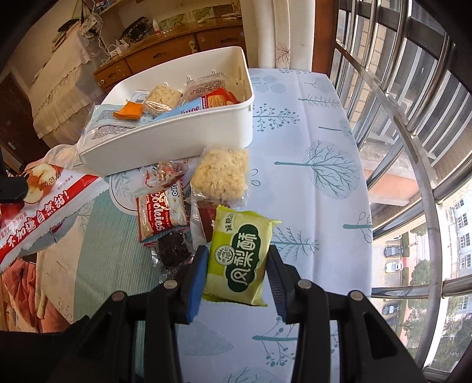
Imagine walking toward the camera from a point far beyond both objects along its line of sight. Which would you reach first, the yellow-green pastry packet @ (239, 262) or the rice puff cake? the rice puff cake
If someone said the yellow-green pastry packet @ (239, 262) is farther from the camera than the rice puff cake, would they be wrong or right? wrong
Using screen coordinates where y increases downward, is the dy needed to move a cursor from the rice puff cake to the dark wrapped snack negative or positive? positive
